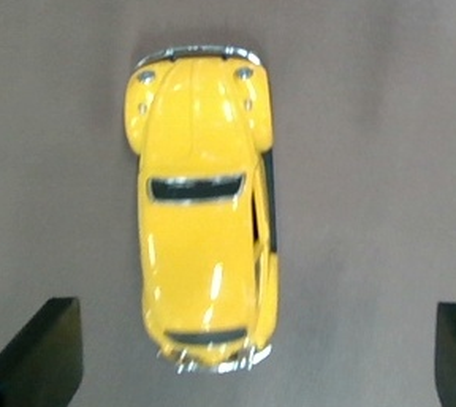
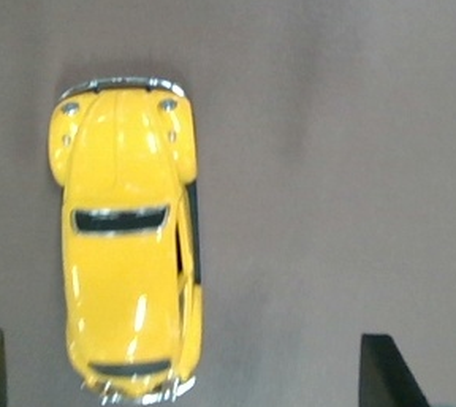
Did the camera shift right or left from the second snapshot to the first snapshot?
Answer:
left
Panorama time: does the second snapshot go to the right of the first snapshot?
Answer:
yes
